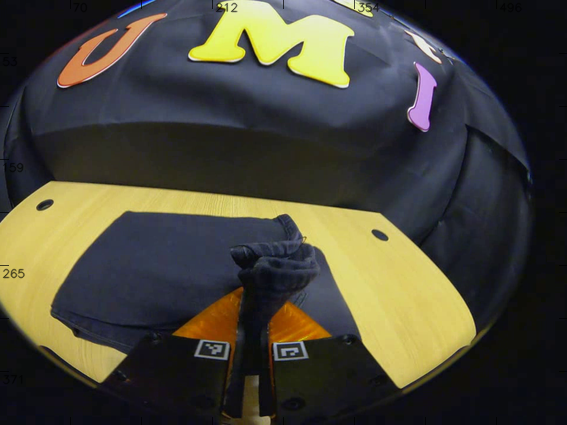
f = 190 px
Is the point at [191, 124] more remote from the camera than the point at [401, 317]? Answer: yes
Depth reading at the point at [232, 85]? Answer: 26.4 cm
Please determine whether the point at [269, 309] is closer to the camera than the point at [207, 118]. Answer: yes
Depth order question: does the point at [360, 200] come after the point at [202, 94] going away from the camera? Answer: yes
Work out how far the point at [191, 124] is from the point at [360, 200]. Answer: 49.6 cm
